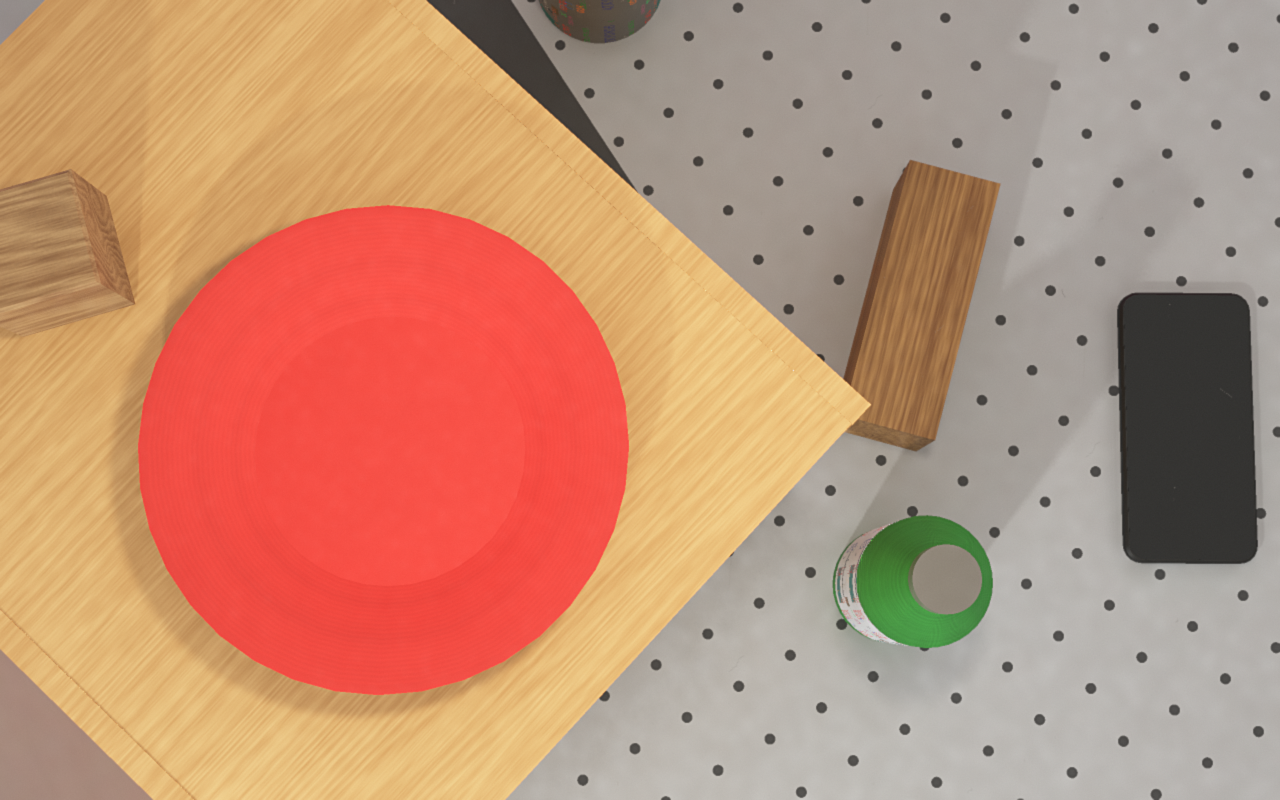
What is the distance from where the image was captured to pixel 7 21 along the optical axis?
966 mm

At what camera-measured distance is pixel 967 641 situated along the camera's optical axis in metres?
0.921

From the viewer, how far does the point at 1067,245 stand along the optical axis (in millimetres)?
947

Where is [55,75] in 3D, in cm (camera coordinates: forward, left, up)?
(62.7, 21.2, 11.8)

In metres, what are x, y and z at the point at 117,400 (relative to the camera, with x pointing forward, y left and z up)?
(0.613, 0.186, 0.000)

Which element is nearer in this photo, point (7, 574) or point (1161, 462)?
point (7, 574)

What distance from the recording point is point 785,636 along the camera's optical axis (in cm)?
92.2

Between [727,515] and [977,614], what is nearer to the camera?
[727,515]

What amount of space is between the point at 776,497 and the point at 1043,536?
36.4 cm

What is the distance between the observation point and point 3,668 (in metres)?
1.414

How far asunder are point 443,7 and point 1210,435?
0.481 metres

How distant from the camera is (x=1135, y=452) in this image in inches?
36.39

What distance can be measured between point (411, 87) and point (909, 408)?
1.149 ft

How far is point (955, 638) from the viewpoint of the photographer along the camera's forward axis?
2.601 ft

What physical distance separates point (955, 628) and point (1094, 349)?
22.9cm

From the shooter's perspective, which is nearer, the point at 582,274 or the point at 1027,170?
the point at 582,274

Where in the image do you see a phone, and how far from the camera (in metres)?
[1186, 428], 0.926 metres

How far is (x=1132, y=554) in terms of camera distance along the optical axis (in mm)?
918

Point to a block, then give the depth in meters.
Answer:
(918,302), 0.879 meters
